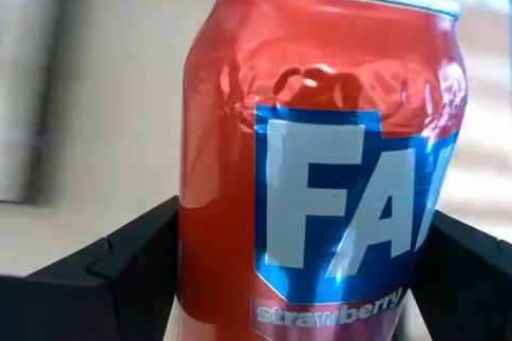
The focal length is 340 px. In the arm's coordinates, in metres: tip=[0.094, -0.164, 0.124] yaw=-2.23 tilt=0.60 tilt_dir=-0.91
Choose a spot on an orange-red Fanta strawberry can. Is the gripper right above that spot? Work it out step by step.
Orange-red Fanta strawberry can: at (324, 81)
Spot straight below the gripper: (294, 210)
Gap right in the picture ≈ -0.007 m, ignoring height (the point only appears right of the landing spot because of the viewpoint)
Gap up in the picture ≈ 0.021 m
Picture right, in the arm's axes = (cos(yaw), sin(yaw)) = (cos(-2.23), sin(-2.23)) = (-0.612, -0.790)
Picture up, in the arm's axes = (-sin(yaw), cos(yaw)) = (0.790, -0.612)
Move = gap right · picture right + gap up · picture up = -0.007 · (-0.612, -0.790) + 0.021 · (0.790, -0.612) = (0.021, -0.007) m
New position = tip + move = (0.094, -0.164) + (0.021, -0.007) = (0.115, -0.171) m
Length of the move = √(0.021² + (-0.007)²) = 0.022 m
Lined up (within 0.02 m)? 0.022 ≥ 0.02, so no
